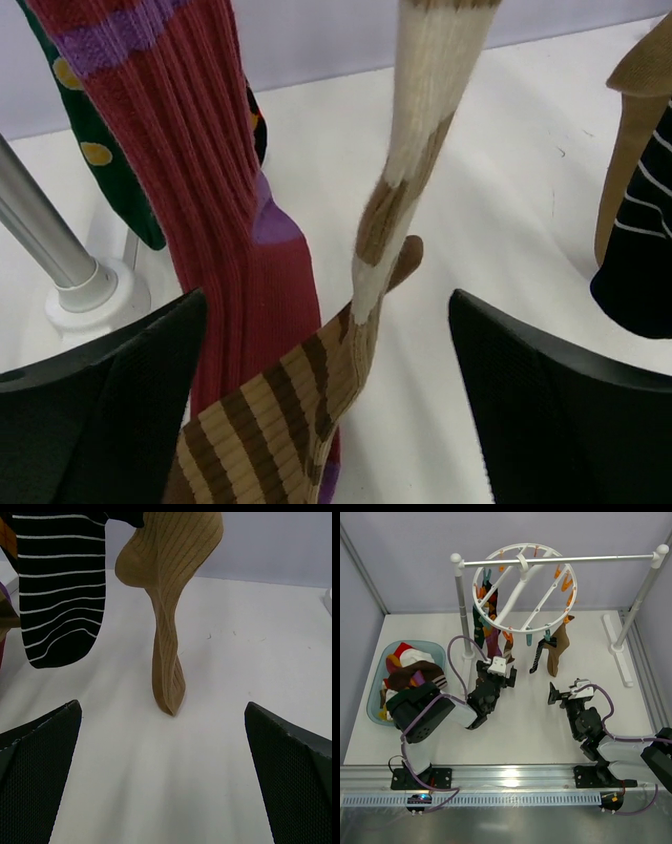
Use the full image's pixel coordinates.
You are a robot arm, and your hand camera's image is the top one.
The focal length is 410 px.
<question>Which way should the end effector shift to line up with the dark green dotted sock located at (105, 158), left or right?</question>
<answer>Left</answer>
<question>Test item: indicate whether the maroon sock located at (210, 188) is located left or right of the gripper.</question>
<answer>Left</answer>
